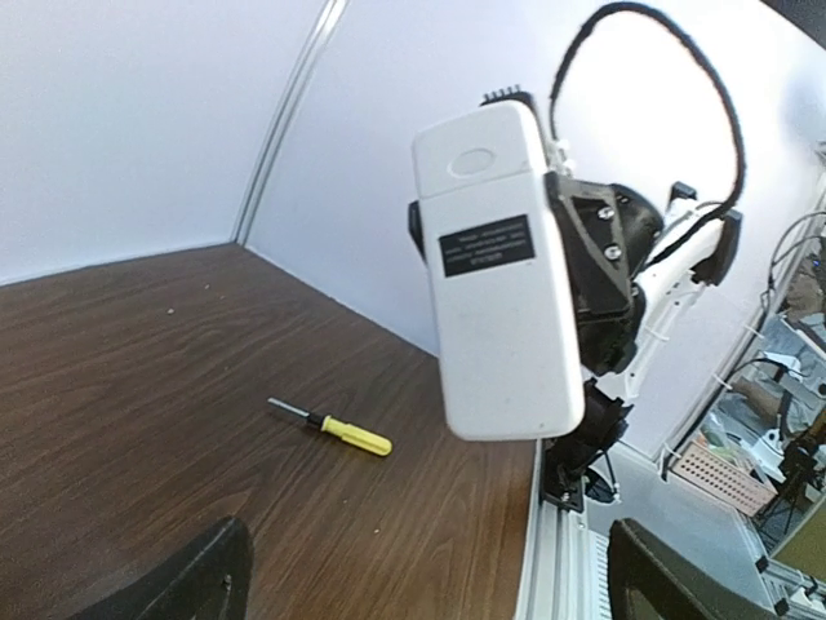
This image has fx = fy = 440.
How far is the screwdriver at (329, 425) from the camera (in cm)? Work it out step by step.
Real size ~ 14.8 cm
Edges: (269, 400), (389, 450)
Apparent size = sqrt((389 - 269)**2 + (450 - 400)**2) = 130 px
Depth = focal length * real size / apparent size = 440 * 14.8 / 130 = 50.1 cm
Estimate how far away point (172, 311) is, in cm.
53.0
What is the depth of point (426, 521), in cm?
41.5
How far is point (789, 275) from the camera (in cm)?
59.8
